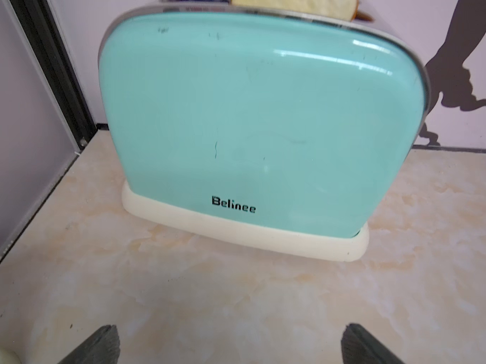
Q: Estimate depth: the mint toaster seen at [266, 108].
A: 15.9 cm
Q: Must the end effector translate rightward to align with the mint toaster? Write 1 for yes and 0 for no.
A: 1
